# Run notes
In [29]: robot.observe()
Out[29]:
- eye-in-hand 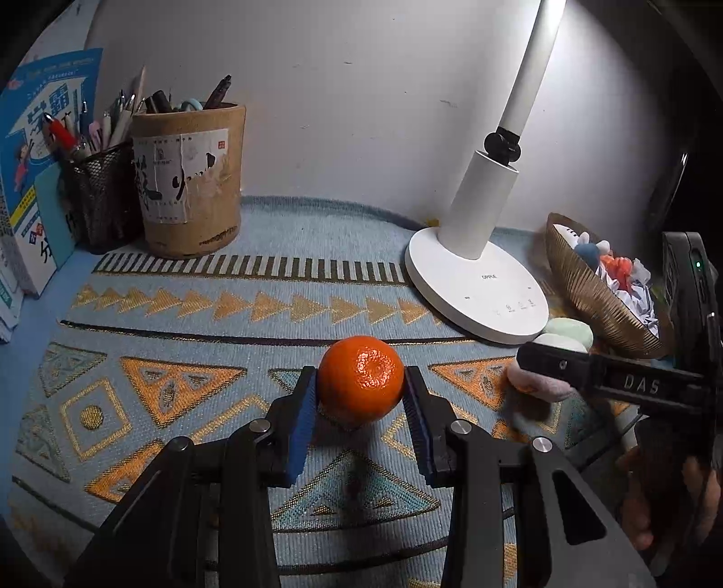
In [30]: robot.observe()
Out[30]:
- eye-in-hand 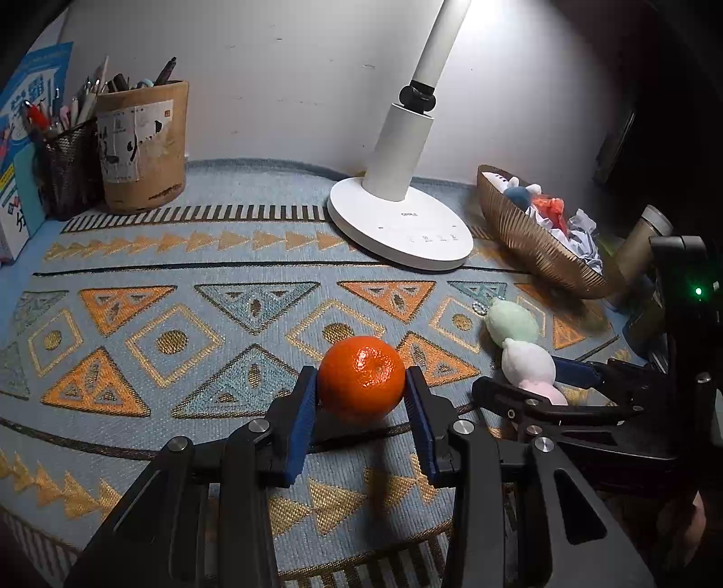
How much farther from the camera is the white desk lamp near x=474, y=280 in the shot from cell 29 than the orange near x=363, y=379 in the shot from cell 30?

13.1cm

